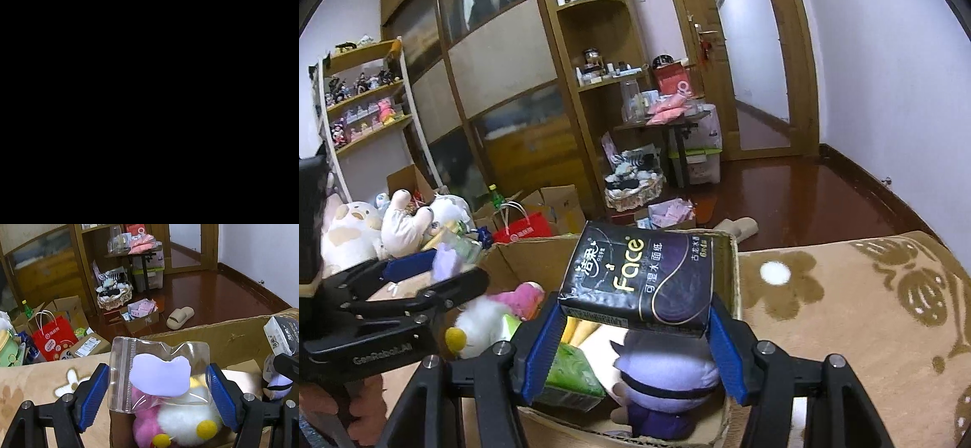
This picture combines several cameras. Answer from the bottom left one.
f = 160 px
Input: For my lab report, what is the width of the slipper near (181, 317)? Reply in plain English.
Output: For the slipper near (181, 317), the width is 11.5 centimetres.
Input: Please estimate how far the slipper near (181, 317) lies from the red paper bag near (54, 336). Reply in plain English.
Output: The distance of the slipper near (181, 317) from the red paper bag near (54, 336) is about 78.3 centimetres.
